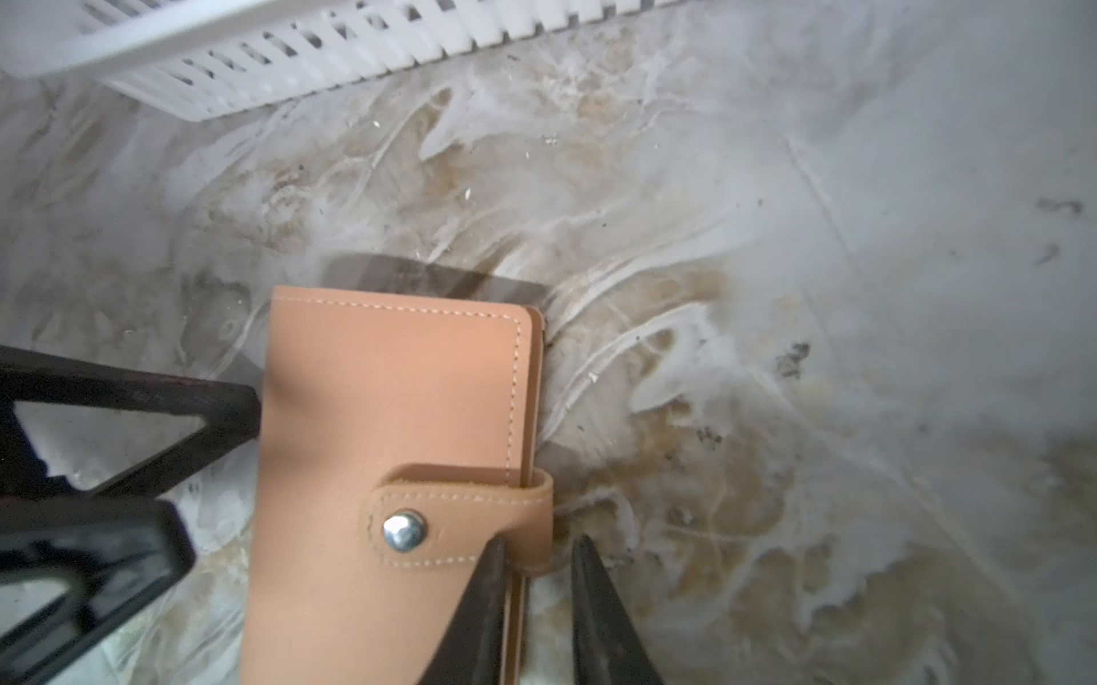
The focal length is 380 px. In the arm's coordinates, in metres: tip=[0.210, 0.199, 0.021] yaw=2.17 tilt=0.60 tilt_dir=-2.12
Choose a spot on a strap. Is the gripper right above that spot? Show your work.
Strap: at (457, 503)
Where the gripper would land: (543, 560)
Gap right in the image ≈ -0.020 m
Gap up in the image ≈ 0.014 m
Image right, in the arm's axes = (cos(yaw), sin(yaw)) = (cos(2.17), sin(2.17)) = (-0.564, 0.826)
Image up, in the arm's axes = (-sin(yaw), cos(yaw)) = (-0.826, -0.564)
Move = gap right × image right + gap up × image up = -0.020 × (-0.564, 0.826) + 0.014 × (-0.826, -0.564) = (0.000, -0.024) m
Goal = tip + move = (0.210, 0.199) + (0.000, -0.024) = (0.210, 0.175) m
Distance to move = √(0.000² + (-0.024)²) = 0.024 m
Lined up (within 0.02 m)? 0.024 ≥ 0.02, so no
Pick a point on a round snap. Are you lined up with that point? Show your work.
Round snap: at (404, 530)
Where the gripper would land: (543, 560)
Gap right in the image ≈ -0.032 m
Gap up in the image ≈ 0.008 m
Image right, in the arm's axes = (cos(yaw), sin(yaw)) = (cos(2.17), sin(2.17)) = (-0.564, 0.826)
Image up, in the arm's axes = (-sin(yaw), cos(yaw)) = (-0.826, -0.564)
Move = gap right × image right + gap up × image up = -0.032 × (-0.564, 0.826) + 0.008 × (-0.826, -0.564) = (0.011, -0.031) m
Goal = tip + move = (0.210, 0.199) + (0.011, -0.031) = (0.221, 0.168) m
Distance to move = √(0.011² + (-0.031)²) = 0.033 m
Lined up (within 0.02 m)? 0.033 ≥ 0.02, so no
